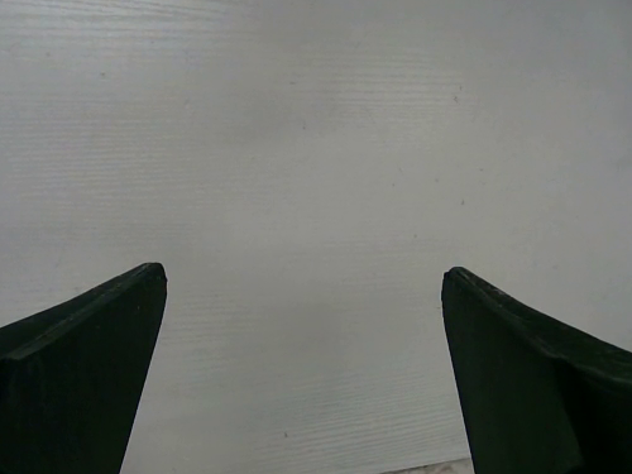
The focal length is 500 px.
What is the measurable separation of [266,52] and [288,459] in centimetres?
25.8

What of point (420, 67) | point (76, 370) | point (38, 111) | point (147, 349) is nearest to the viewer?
point (76, 370)

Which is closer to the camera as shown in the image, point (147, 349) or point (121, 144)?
point (147, 349)

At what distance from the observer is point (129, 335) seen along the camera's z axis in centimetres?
12.3

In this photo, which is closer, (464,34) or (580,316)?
(464,34)

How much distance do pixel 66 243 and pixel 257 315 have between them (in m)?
0.115

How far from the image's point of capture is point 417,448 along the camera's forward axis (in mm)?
357

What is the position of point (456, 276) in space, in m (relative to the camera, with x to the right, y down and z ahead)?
(0.038, 0.011, 0.135)

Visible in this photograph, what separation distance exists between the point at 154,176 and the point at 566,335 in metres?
0.233

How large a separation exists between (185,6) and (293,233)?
14.0 cm

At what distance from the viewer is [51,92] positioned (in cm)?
25.2

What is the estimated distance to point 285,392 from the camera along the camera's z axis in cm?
32.1

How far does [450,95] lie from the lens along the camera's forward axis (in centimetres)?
30.8

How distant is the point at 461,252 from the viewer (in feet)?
1.092

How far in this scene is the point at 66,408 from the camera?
0.307 feet

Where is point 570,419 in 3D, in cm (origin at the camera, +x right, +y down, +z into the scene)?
(3.8, 2.7, 7.3)

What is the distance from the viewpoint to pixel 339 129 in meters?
0.294

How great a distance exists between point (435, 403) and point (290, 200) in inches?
7.14

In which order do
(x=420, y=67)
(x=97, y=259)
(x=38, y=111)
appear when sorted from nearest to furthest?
1. (x=38, y=111)
2. (x=97, y=259)
3. (x=420, y=67)

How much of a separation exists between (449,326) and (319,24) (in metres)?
0.205

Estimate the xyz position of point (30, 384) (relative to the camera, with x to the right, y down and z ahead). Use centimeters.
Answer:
(-4.7, 2.4, 8.2)

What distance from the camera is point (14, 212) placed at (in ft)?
0.850

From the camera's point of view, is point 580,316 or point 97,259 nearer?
point 97,259
